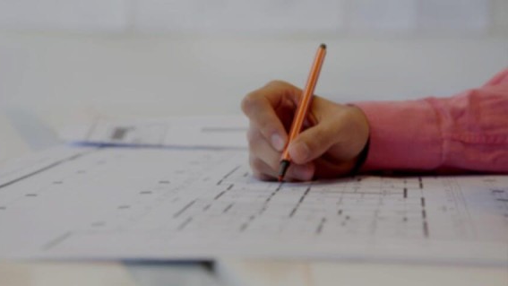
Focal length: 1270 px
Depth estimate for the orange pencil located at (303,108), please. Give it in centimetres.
128.1cm
